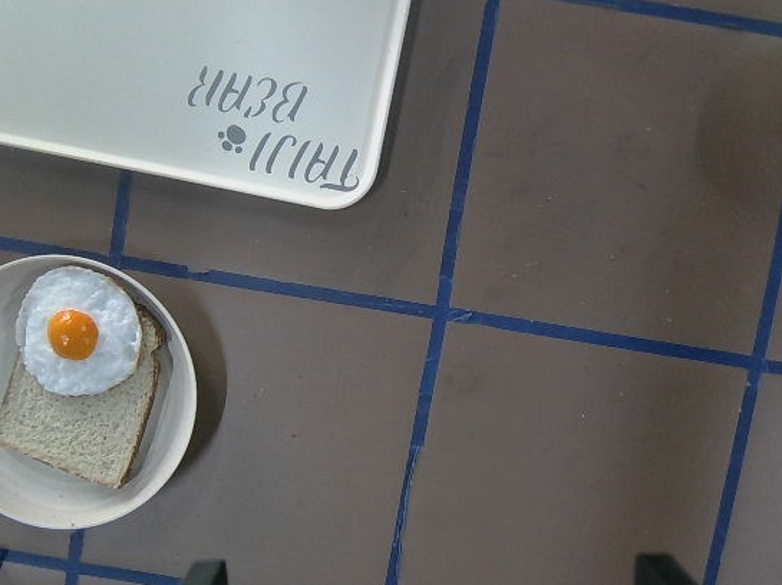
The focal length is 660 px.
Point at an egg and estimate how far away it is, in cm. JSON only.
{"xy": [76, 330], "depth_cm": 46.1}
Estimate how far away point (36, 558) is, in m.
0.51
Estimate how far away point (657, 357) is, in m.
0.49
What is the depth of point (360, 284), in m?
0.49
